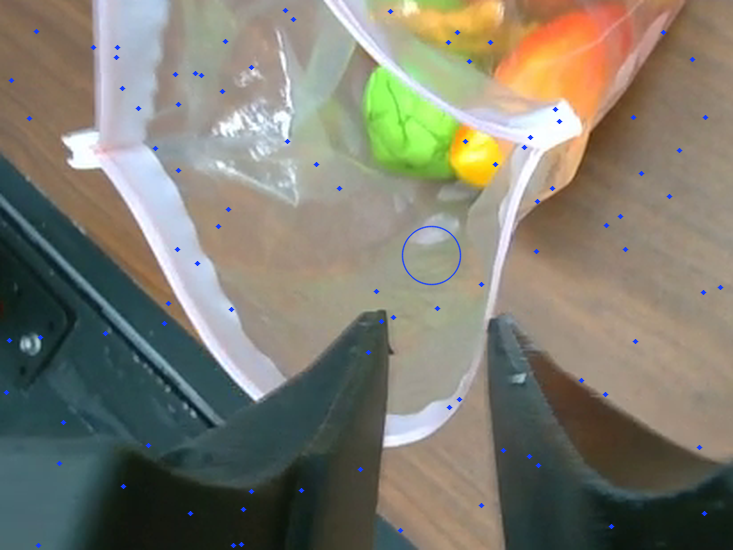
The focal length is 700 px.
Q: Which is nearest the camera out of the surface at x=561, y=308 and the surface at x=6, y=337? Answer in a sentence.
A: Of the surface at x=561, y=308 and the surface at x=6, y=337, the lower depth value goes to the surface at x=561, y=308.
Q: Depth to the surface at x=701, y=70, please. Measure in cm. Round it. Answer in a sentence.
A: Measured from the camera, the surface at x=701, y=70 is 36 cm away.
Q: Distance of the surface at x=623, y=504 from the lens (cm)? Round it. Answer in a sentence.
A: Along the camera's viewing axis, the surface at x=623, y=504 is 4 cm out.
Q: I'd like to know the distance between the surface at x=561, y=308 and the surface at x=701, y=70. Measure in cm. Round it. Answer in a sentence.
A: A string stretched from the surface at x=561, y=308 to the surface at x=701, y=70 would measure 15 cm.
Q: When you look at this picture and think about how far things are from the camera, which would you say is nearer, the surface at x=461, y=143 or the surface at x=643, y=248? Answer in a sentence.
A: Of the surface at x=461, y=143 and the surface at x=643, y=248, the shallower in depth is the surface at x=461, y=143.
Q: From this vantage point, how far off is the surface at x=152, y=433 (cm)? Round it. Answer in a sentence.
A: Looking through the camera, the surface at x=152, y=433 is about 49 cm away.
